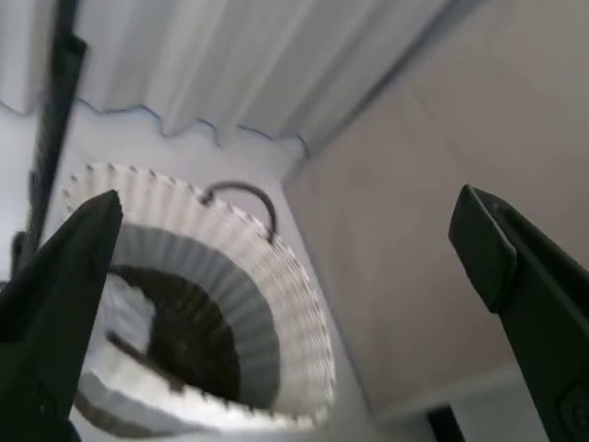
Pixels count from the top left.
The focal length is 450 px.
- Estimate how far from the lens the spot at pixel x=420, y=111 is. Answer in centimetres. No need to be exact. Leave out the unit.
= 119
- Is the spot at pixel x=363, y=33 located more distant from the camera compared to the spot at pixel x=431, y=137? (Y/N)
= Y
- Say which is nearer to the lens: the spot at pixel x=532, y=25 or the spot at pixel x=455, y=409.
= spot at pixel x=532, y=25
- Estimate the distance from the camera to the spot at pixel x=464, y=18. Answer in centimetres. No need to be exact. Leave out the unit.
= 110
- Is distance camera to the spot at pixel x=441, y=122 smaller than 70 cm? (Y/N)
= N
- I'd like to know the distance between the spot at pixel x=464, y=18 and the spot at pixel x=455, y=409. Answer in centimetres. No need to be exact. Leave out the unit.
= 101
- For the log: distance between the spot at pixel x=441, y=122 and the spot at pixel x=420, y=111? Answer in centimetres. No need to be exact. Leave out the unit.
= 7
